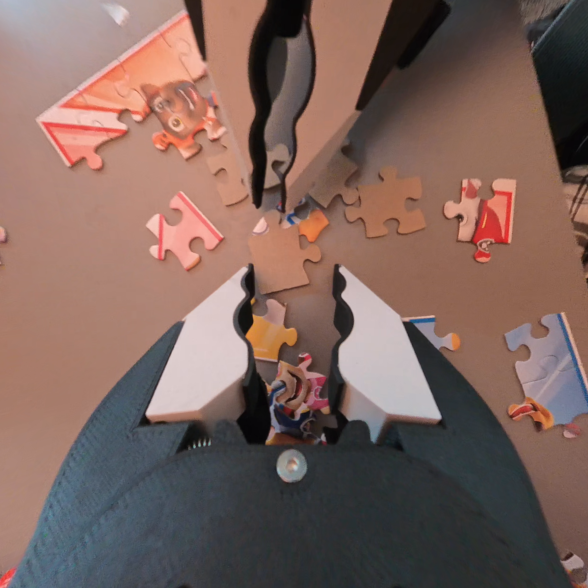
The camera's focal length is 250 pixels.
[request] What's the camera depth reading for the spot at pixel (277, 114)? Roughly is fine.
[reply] about 0.16 metres
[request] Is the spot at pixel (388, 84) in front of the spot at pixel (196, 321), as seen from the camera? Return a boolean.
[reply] false
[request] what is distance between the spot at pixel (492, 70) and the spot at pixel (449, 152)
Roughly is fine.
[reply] about 0.06 metres
